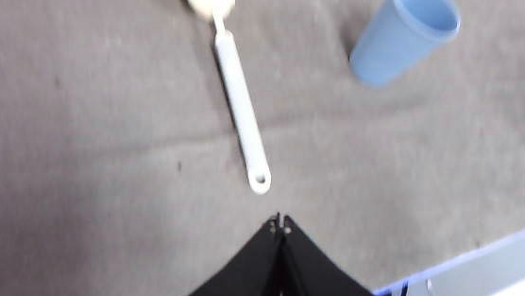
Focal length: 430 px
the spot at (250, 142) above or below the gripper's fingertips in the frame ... above
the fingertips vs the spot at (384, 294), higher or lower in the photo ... higher
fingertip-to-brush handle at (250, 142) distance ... 255 millimetres
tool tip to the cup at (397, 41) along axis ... 333 millimetres
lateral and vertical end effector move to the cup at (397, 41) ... 120 millimetres right, 16 millimetres up
